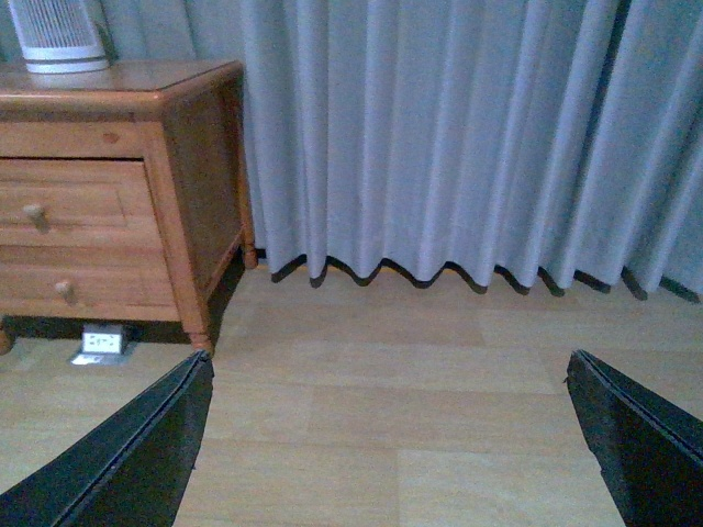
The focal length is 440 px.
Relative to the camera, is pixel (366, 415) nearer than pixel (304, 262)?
yep
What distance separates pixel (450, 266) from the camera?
about 1161 mm
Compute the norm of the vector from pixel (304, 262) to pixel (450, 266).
about 389 mm
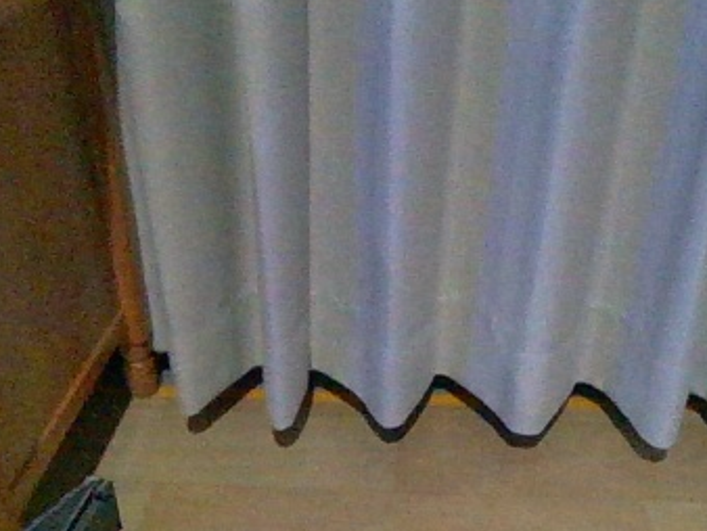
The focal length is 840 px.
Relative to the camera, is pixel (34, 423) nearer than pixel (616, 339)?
yep
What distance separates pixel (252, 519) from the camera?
about 830 mm
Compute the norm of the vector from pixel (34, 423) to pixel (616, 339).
about 602 mm
